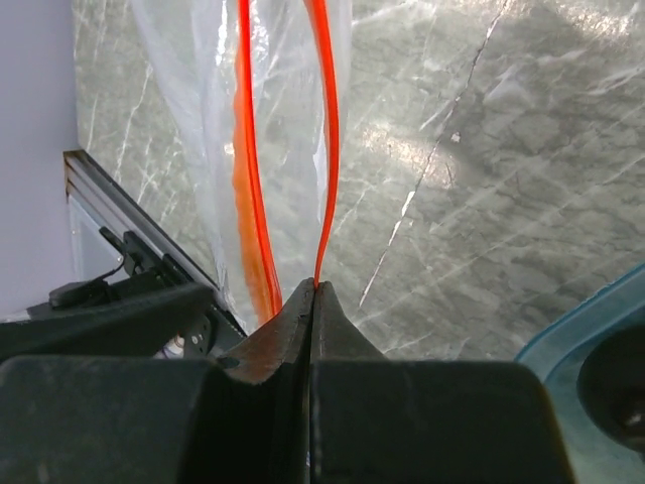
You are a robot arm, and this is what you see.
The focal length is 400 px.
Who is nearer to the camera, the spot at pixel (450, 173) or the spot at pixel (300, 196)? Answer in JSON. -> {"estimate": "spot at pixel (450, 173)"}
The spot at pixel (450, 173) is how far from the spot at pixel (47, 238) in inches? Answer in JSON. -> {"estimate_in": 27.7}
Can you tell me which is farther away, the spot at pixel (470, 207) or the spot at pixel (275, 191)? Answer in JSON. -> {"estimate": "spot at pixel (275, 191)"}
Depth of the spot at pixel (75, 142) from the viewer in inches? Answer in JSON. -> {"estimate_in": 23.7}
what's the real distance the spot at pixel (275, 191) to the spot at pixel (300, 196)
In inches, please. Answer in JSON. -> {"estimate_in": 1.1}
